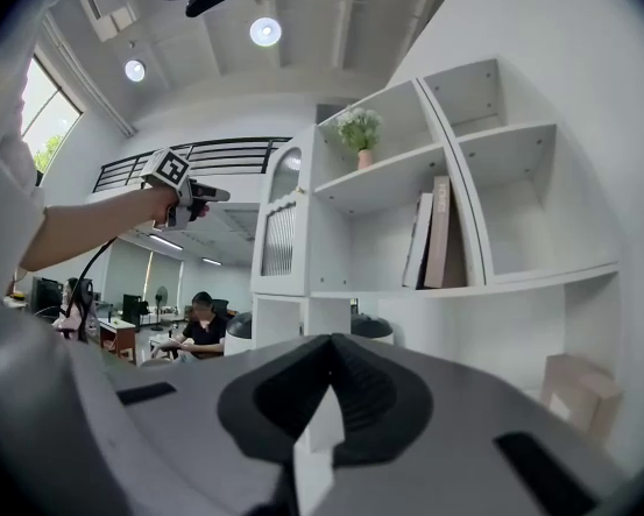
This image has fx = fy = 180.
Question: For this image, determine the depth of the point at (417, 146). No need to be exact. Say it as you would aloud.
Answer: fifty-five centimetres

Question: what is distance of the cabinet door near (280, 242) to the camera
No need to be exact. Say it as you would aloud.
Answer: fifty-nine centimetres

Question: I need the depth offset of the point at (253, 108) relative to the point at (486, 161), please. No need to be exact. Say it as you would aloud.
Answer: two hundred thirty-nine centimetres

Question: Okay, the point at (365, 252) versus the point at (195, 198): which one's closer to the camera?
Answer: the point at (195, 198)

Question: Camera-wise, the point at (285, 338) or the point at (431, 299), which is closer?
Answer: the point at (285, 338)

Question: How much is the distance from the cabinet door near (280, 242) to the point at (431, 299)? No need to be exact. Say it as you would aloud.
Answer: ninety-eight centimetres

